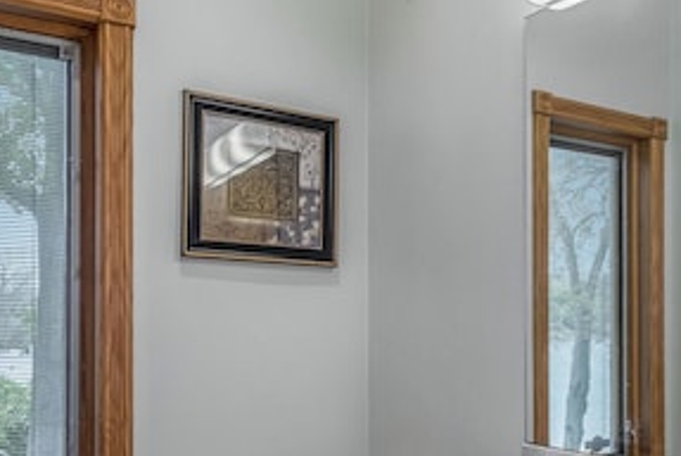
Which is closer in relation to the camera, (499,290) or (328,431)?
(499,290)

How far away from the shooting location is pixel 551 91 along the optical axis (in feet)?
6.63

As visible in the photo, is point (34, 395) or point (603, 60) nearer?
point (603, 60)

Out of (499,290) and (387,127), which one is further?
(387,127)

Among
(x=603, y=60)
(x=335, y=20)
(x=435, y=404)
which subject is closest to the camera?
(x=603, y=60)

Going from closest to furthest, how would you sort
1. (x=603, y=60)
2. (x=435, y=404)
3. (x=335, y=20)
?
(x=603, y=60), (x=435, y=404), (x=335, y=20)

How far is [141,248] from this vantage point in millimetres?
2556

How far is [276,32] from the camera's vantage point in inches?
110

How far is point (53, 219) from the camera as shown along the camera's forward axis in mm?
2584

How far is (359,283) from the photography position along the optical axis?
2.83 metres

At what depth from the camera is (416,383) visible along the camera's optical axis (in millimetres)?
2517

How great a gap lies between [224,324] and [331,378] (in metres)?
0.40

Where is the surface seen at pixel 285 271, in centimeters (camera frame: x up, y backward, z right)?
(-15, -273, -17)

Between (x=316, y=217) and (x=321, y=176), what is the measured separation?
137 mm

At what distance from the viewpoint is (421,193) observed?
2.56 m

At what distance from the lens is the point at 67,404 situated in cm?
254

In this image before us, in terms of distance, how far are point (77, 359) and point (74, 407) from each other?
0.46 ft

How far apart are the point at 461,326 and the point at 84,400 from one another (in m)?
1.13

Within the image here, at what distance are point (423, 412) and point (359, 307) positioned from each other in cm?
49

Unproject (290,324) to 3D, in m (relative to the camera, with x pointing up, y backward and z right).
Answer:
(-0.32, -2.71, -0.15)

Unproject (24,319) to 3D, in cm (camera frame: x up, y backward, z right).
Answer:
(-27, -252, -87)

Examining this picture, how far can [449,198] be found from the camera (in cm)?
241

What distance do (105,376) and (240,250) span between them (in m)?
0.54
